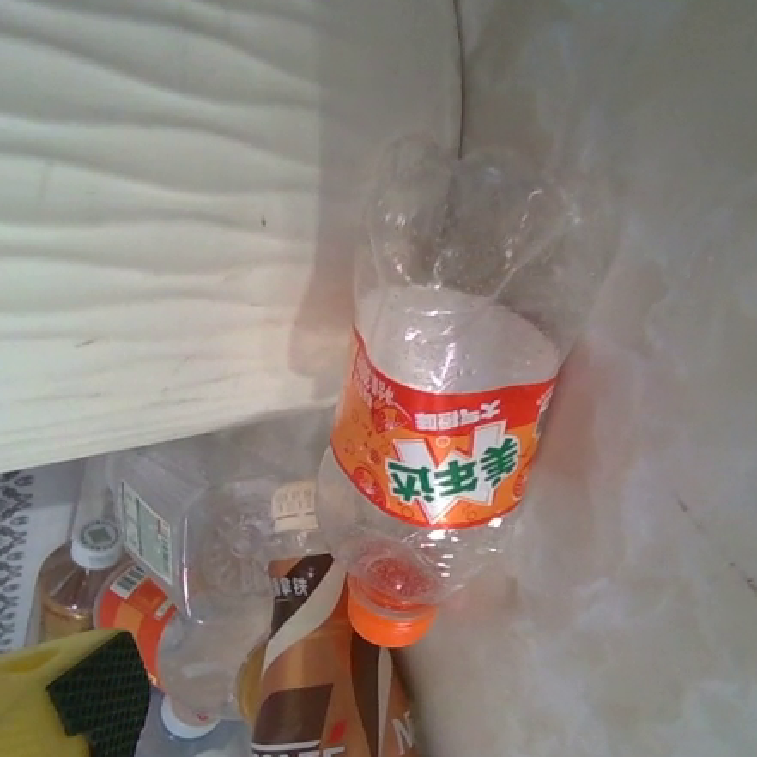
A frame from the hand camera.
how far is the white bottle cap seen at column 95, row 546 in front of gripper along the direction its pointing Answer: about 0.291 m
Q: lateral offset of the orange label seen at column 438, row 459 from the end effector's fingertips. Answer: 0.007 m to the left
How much further along its pointing direction must the tool tip go to reach the level of the orange label seen at column 438, row 459? Answer: about 0.071 m
Find the left/right offset of the white bottle cap seen at column 95, row 546 relative to the tips of the gripper. Answer: 0.245 m to the left
